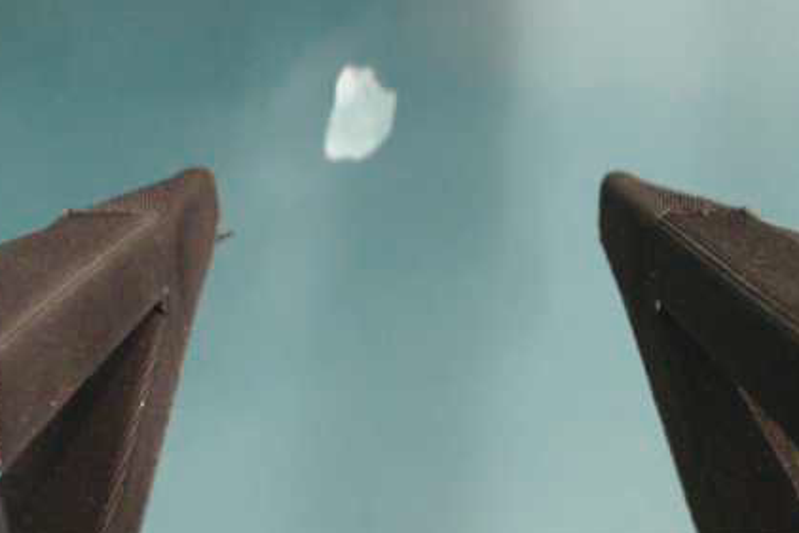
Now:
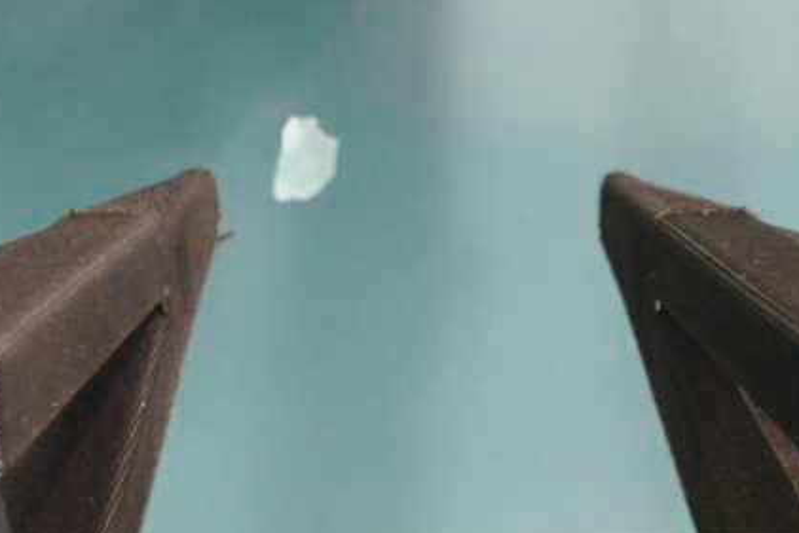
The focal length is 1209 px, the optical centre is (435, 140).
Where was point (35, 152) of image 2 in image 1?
[63, 96]
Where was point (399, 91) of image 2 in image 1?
[462, 46]
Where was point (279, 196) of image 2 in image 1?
[331, 153]
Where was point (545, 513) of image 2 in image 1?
[606, 513]
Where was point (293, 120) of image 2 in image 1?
[347, 71]
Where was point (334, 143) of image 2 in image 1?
[392, 97]
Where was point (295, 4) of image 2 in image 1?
out of view
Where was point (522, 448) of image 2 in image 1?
[583, 441]
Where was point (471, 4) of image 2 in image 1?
out of view
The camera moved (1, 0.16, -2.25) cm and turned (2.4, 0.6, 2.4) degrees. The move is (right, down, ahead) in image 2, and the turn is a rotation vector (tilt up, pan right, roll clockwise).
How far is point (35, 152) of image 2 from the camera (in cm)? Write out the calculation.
In image 1: (63, 96)
Lens distortion: small
Corrected for the turn = (63, 96) rotated by (-2.4, -0.6, -2.4) degrees = (49, 163)
Parallax in x = 49 − 35 = 14 px
Pixels from centre = 49 − 435 = -386 px
Depth = (focal length × move right − pixels from centre × move ahead) ÷ parallax = (1209 × 1 − (-386) × (-2.25)) ÷ 14 = (1209 − 868.5) ÷ 14 = 340.5 ÷ 14 = 24.3 cm
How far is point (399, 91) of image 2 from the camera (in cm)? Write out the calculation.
In image 1: (462, 46)
Lens distortion: small
Corrected for the turn = (462, 46) rotated by (-2.4, -0.6, -2.4) degrees = (446, 96)
Parallax in x = 446 − 399 = 47 px
Pixels from centre = 446 − 435 = 11 px
Depth = (focal length × move right − pixels from centre × move ahead) ÷ parallax = (1209 × 1 − 11 × (-2.25)) ÷ 47 = (1209 − (-24.75)) ÷ 47 = 1233.75 ÷ 47 = 26.2 cm
